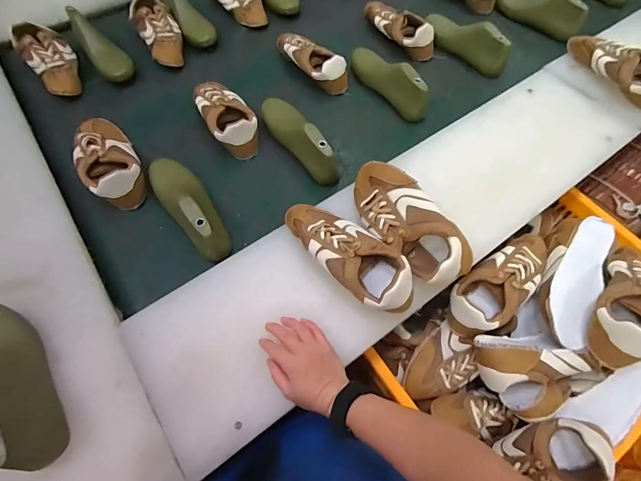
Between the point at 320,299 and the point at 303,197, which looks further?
the point at 303,197

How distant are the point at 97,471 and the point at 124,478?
0.033m

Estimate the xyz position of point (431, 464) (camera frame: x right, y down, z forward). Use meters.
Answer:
(0.102, 0.204, 0.304)

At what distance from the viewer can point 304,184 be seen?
2.200 feet

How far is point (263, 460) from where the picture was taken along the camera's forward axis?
0.463 m

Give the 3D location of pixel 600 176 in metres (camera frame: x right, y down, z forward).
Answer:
(0.680, -0.156, 0.809)

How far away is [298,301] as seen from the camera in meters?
0.522

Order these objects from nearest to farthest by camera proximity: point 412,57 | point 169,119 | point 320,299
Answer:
point 320,299 → point 169,119 → point 412,57

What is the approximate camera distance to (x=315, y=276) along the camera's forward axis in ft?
1.781

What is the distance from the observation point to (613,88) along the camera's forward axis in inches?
27.39

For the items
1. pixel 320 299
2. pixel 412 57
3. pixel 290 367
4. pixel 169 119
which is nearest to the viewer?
pixel 290 367

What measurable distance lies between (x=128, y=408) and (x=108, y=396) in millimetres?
32

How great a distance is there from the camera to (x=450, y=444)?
30.7 centimetres

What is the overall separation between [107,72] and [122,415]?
2.368 feet

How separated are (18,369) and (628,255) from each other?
92.9 centimetres

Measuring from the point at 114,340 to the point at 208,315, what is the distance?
0.136m

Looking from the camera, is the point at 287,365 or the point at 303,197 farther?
the point at 303,197

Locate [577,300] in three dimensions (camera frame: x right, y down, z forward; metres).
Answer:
(0.419, 0.097, 0.542)

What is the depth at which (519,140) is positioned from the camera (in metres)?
0.612

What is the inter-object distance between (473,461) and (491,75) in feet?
2.801

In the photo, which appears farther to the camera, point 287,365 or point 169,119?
point 169,119

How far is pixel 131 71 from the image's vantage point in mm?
791

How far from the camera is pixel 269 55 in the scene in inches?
33.24
